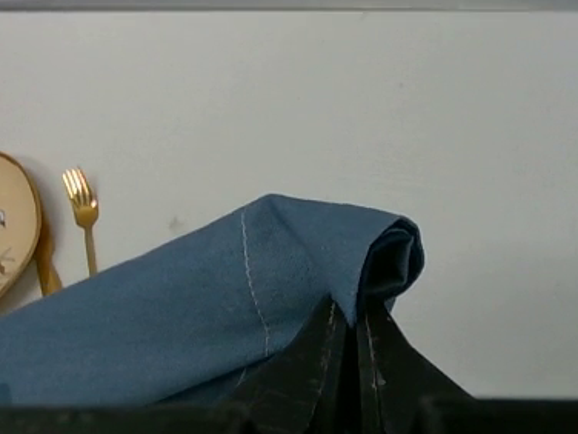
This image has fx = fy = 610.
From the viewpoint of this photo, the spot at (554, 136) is 0.479 m away.
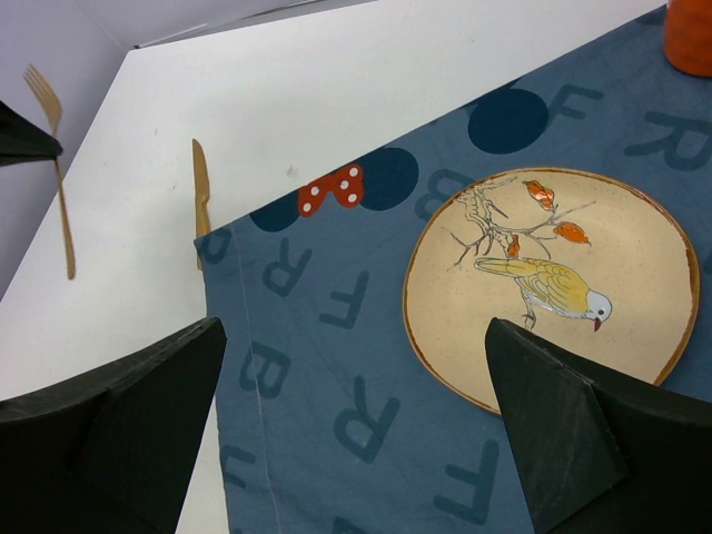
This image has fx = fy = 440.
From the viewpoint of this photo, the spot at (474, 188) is 0.369 m away.
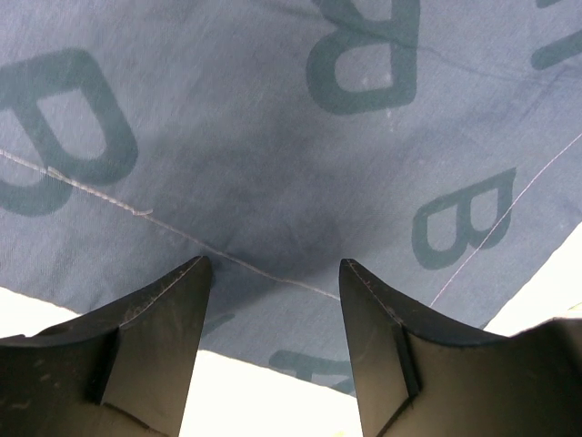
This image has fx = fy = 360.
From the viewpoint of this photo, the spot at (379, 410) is 0.089 m away.
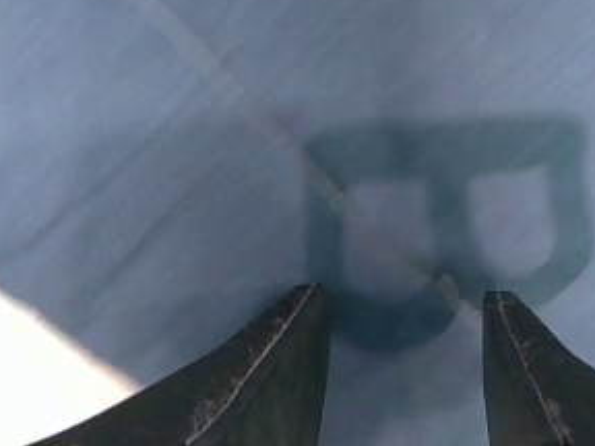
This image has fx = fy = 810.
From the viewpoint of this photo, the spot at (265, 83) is 0.135 m away.
